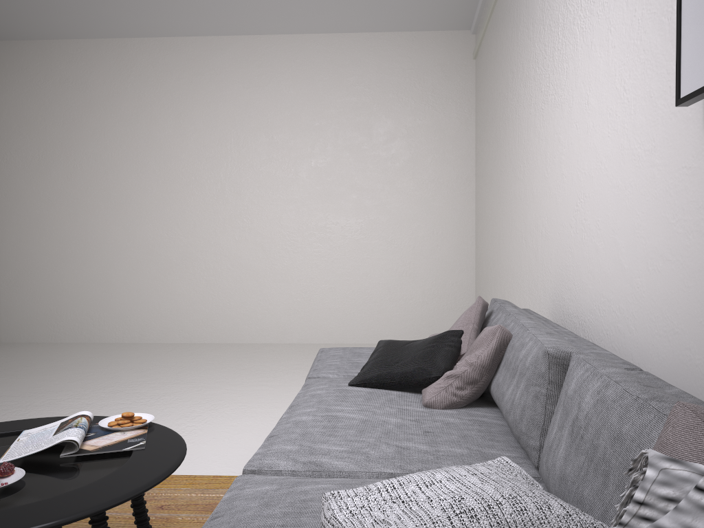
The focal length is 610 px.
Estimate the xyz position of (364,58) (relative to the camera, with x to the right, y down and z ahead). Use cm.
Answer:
(-12, -212, 627)

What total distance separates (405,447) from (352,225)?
184 inches

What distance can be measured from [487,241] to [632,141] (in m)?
3.41

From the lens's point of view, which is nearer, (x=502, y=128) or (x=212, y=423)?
(x=212, y=423)

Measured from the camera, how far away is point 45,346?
6.27 metres

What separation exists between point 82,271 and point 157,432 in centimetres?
523

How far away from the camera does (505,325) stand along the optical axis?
2370mm

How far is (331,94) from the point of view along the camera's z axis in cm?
630

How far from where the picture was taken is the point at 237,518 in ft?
4.26

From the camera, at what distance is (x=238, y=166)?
6374 millimetres

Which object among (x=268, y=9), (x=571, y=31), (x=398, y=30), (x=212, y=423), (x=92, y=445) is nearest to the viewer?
(x=92, y=445)

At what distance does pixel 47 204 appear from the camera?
6490 millimetres

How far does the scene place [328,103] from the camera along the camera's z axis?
6303 mm

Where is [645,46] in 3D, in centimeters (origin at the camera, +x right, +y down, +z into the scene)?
(79, -64, 180)

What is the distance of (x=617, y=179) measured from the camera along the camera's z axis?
2043mm

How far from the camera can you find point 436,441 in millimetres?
1797

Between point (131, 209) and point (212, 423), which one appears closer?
point (212, 423)

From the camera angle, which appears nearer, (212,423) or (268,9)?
(212,423)

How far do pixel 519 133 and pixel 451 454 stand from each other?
259cm

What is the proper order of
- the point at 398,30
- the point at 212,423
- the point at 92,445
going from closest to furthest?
the point at 92,445, the point at 212,423, the point at 398,30

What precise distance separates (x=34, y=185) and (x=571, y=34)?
19.5 feet

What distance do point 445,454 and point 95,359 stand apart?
15.6 feet

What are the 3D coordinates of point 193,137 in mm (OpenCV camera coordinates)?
(-1918, -1337, 6387)
